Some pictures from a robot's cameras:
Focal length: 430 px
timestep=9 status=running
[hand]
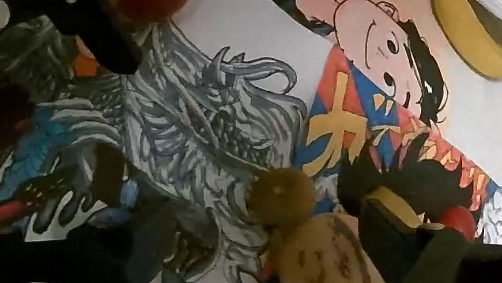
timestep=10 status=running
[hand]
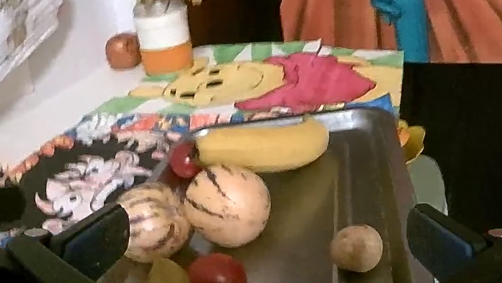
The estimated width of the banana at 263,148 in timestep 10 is 0.032 m.
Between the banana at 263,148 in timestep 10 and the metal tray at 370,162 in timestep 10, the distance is 0.089 m.
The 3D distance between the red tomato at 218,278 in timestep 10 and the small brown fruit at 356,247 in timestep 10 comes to 0.076 m.
